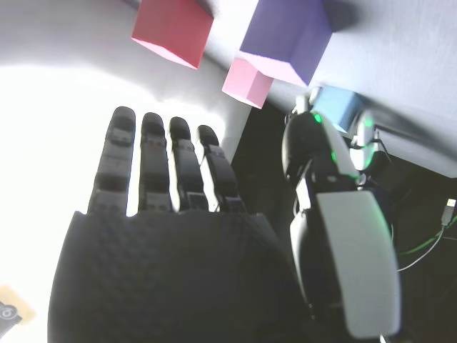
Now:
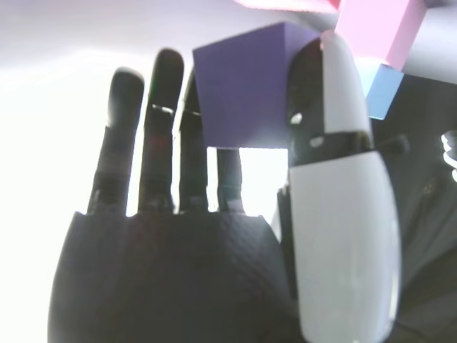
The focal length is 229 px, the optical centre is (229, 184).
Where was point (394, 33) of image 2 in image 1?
[250, 84]
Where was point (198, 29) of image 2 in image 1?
[146, 63]
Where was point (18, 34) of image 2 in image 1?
[45, 46]
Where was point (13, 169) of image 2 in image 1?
[17, 116]
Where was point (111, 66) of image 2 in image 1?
[90, 73]
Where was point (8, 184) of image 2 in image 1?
[11, 124]
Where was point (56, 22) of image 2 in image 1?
[66, 44]
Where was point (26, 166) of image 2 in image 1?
[25, 116]
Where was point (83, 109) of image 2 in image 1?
[68, 92]
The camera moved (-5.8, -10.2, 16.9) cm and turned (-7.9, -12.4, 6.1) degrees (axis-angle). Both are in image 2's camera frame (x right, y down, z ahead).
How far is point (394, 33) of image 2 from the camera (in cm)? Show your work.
Match in image 1: (250, 84)
Lens distortion: too large to triangulate
Depth by eye: about 20.9 cm
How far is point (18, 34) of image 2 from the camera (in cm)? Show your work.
Match in image 1: (45, 46)
Lens distortion: too large to triangulate
Depth by eye: about 15.4 cm
